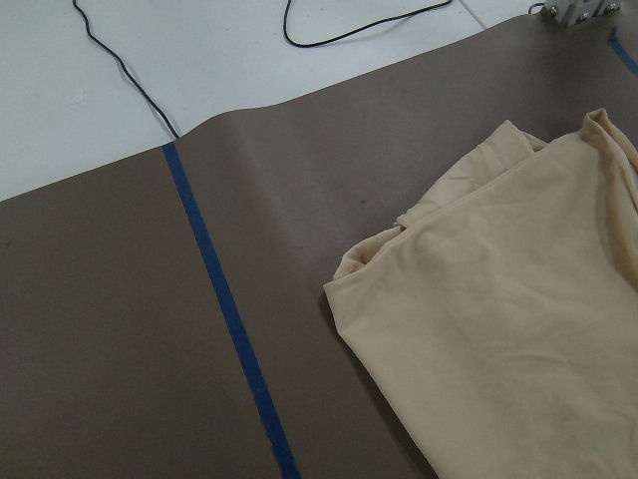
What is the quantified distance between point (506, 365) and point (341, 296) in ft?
0.37

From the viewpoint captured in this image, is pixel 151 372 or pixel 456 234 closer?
pixel 151 372

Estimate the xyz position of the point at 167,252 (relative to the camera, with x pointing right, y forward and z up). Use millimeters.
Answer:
(-109, 333, -8)

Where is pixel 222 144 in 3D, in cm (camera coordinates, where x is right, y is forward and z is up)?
(-7.8, 37.4, 7.9)

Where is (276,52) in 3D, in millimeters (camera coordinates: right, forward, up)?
(-52, 567, 232)

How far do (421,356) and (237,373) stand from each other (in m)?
0.12

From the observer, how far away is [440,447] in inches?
10.74

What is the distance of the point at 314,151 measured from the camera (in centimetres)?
37.0

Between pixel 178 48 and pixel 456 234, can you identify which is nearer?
pixel 456 234

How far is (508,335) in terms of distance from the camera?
0.990 feet

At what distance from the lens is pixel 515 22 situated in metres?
0.43

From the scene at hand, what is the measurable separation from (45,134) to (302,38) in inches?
12.62

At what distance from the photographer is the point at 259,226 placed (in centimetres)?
34.1

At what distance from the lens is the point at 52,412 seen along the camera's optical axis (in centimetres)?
28.6

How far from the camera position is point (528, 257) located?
326mm

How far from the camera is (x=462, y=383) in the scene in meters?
0.29

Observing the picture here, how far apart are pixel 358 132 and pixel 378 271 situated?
0.12 metres

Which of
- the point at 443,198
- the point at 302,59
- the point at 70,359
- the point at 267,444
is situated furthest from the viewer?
the point at 302,59

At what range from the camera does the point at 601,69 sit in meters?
0.40

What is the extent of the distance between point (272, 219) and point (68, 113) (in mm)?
341

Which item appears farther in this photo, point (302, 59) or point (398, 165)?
point (302, 59)

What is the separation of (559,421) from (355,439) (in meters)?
0.12

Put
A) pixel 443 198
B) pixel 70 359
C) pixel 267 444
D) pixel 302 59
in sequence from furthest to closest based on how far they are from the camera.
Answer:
pixel 302 59
pixel 443 198
pixel 70 359
pixel 267 444
